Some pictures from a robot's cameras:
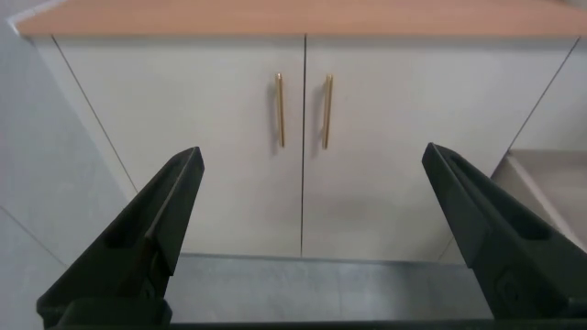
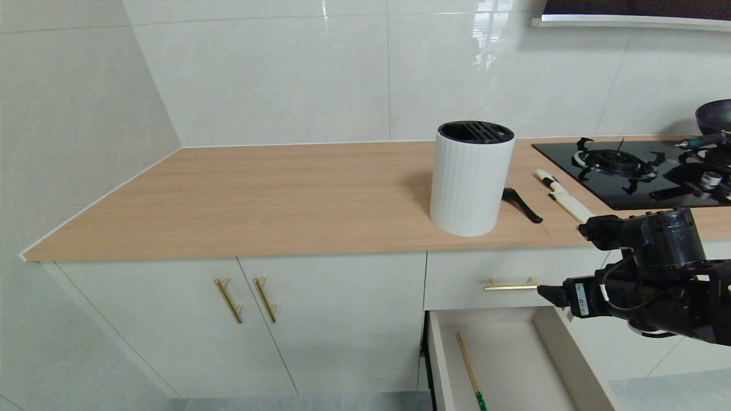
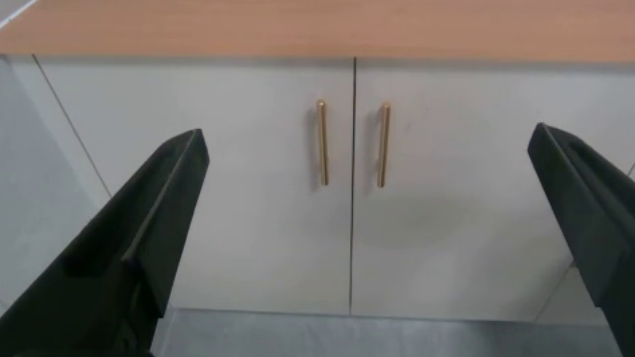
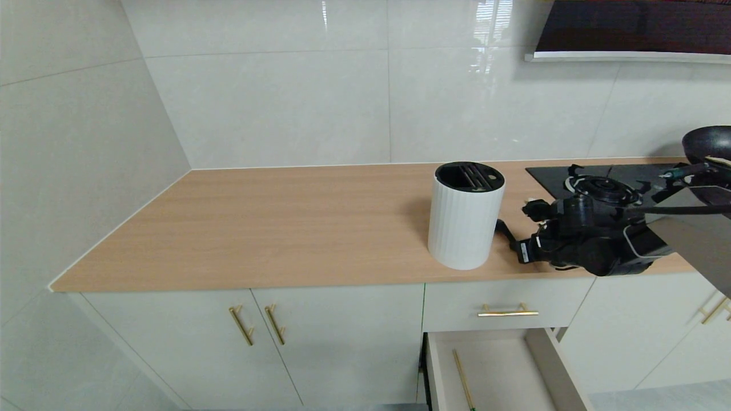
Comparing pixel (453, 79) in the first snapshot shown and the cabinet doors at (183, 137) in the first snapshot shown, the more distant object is the cabinet doors at (183, 137) in the first snapshot shown.
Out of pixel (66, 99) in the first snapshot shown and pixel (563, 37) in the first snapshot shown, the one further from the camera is pixel (66, 99) in the first snapshot shown.
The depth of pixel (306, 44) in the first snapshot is 463 mm.
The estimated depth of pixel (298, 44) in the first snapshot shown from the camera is 464 mm.
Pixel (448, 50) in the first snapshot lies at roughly 459 mm from the camera.
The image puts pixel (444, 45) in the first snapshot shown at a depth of 452 mm.
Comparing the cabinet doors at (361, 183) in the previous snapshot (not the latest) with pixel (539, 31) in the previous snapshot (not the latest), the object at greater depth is the cabinet doors at (361, 183) in the previous snapshot (not the latest).
